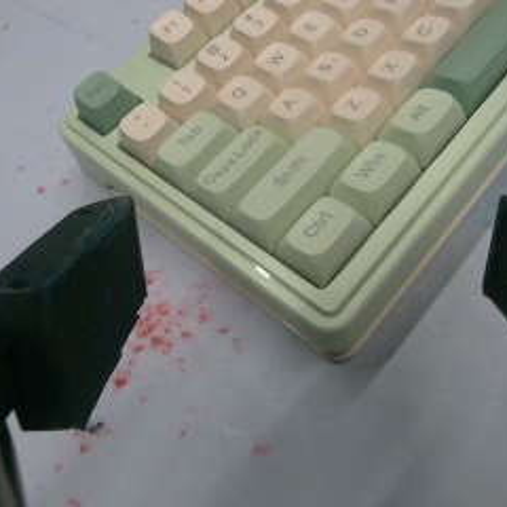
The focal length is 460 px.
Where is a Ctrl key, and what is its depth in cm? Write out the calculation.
Position in the image: (320, 243)
Edges: (297, 271), (350, 207)
Size in pixels = √((350 - 297)² + (271 - 207)²) = 83 px
Physical size ≈ 2.2 cm
Distance from the camera = focal length × physical size / size in pixels = 460 × 2.2 / 83 = 12.2 cm
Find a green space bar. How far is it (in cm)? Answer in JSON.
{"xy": [470, 70], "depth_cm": 13.7}
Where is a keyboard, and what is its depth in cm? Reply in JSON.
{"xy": [305, 127], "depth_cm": 14.5}
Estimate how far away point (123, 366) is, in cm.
14.9
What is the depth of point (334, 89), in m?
0.148
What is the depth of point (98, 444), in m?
0.138
